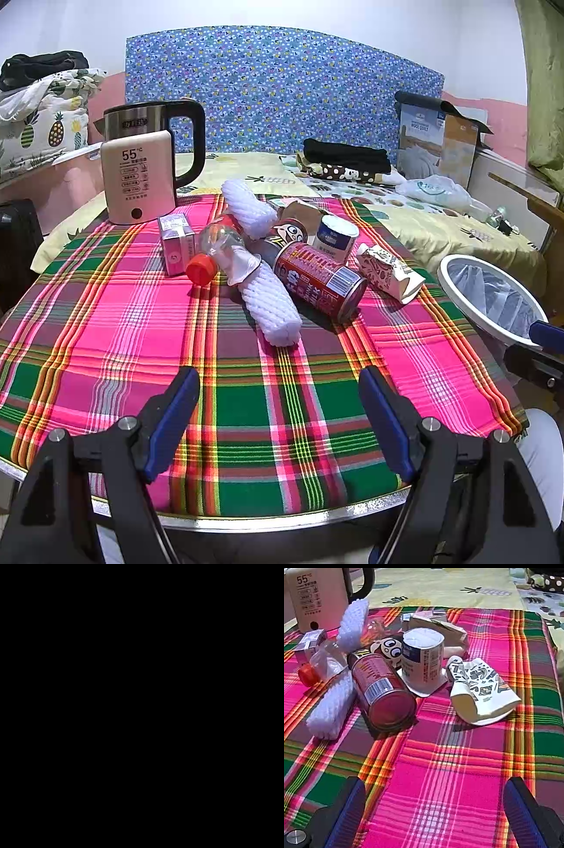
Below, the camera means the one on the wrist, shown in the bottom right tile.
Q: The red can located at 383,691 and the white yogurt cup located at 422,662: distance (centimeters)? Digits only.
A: 7.1
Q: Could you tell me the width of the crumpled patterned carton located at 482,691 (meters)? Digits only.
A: 0.083
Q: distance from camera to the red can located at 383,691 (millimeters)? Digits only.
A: 253
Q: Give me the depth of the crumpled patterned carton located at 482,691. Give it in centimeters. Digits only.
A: 29.8
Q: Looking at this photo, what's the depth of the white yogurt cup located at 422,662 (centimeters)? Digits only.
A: 30.2
